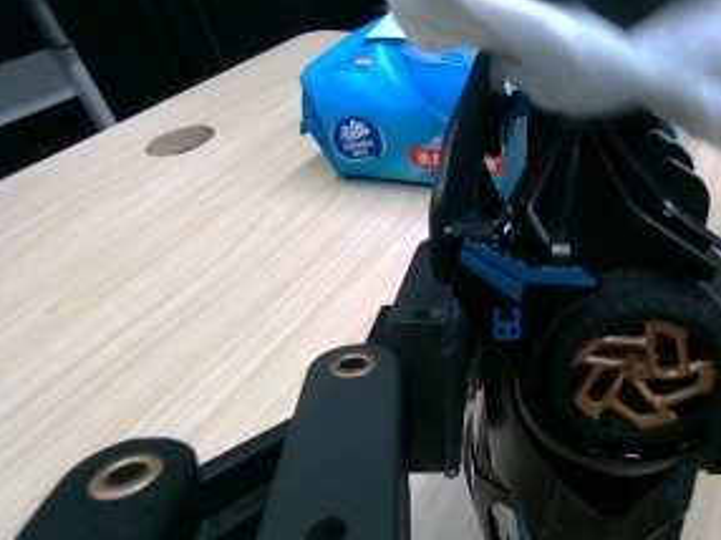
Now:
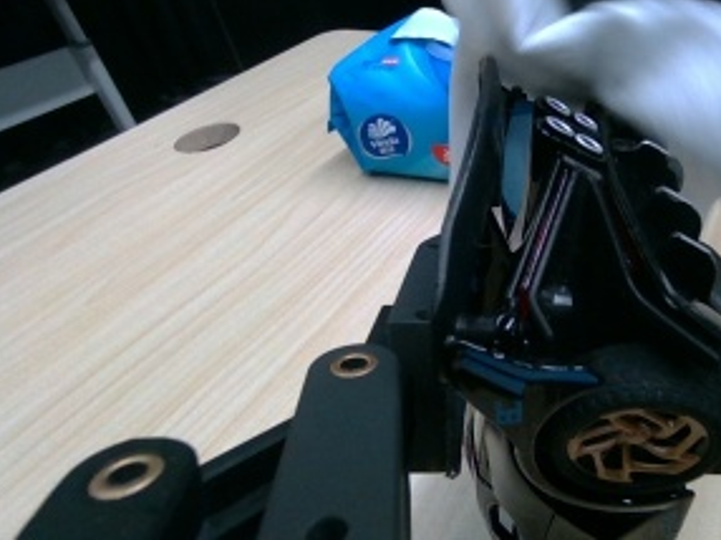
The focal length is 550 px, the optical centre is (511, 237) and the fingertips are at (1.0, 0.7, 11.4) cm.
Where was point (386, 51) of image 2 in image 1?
[360, 52]
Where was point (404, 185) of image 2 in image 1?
[379, 188]
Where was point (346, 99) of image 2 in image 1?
[318, 101]
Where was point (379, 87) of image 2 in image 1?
[351, 88]
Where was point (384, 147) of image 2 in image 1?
[357, 150]
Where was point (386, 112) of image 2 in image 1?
[360, 114]
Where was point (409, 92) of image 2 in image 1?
[382, 93]
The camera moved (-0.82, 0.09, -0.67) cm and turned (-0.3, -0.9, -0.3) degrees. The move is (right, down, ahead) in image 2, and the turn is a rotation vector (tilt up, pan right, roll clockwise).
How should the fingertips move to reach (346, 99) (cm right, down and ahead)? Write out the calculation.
In image 1: (318, 101)
Lens distortion: small
With the camera's turn undone = (318, 101) rotated by (0.3, 0.9, 0.3) degrees = (328, 98)
Parallax in x = 328 - 346 = -18 px
Pixels from centre = 328 - 511 = -183 px
Depth = (focal length * move right - pixels from centre * move ahead) / parallax = (550 * (-0.82) - (-183) * (-0.67)) / (-18) = (-451 - 122.61) / (-18) = -573.61 / (-18) = 31.9 cm
Right of the camera = (x - centre x) * depth / focal length = (346 - 511) * 31.9 / 550 = -9.6 cm
Down from the camera = (y - centre y) * depth / focal length = (99 - 237) * 31.9 / 550 = -8.0 cm
From the fingertips = (right, down, depth) - fingertips = (-9.6, -8.0, 31.9) - (1.0, 0.7, 11.4) = (-10.6, -8.7, 20.5) cm
Between the fingers? no
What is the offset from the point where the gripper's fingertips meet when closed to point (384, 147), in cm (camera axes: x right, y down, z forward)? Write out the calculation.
In image 1: (357, 150)
Lens distortion: small
With the camera's turn undone = (357, 150) rotated by (0.3, 0.9, 0.3) degrees = (367, 147)
Parallax in x = 367 - 384 = -17 px
Pixels from centre = 367 - 511 = -144 px
Depth = (focal length * move right - pixels from centre * move ahead) / parallax = (550 * (-0.82) - (-144) * (-0.67)) / (-17) = (-451 - 96.48) / (-17) = -547.48 / (-17) = 32.2 cm
Right of the camera = (x - centre x) * depth / focal length = (384 - 511) * 32.2 / 550 = -7.4 cm
Down from the camera = (y - centre y) * depth / focal length = (147 - 237) * 32.2 / 550 = -5.3 cm
From the fingertips = (right, down, depth) - fingertips = (-7.4, -5.3, 32.2) - (1.0, 0.7, 11.4) = (-8.4, -6.0, 20.8) cm
Between the fingers? no
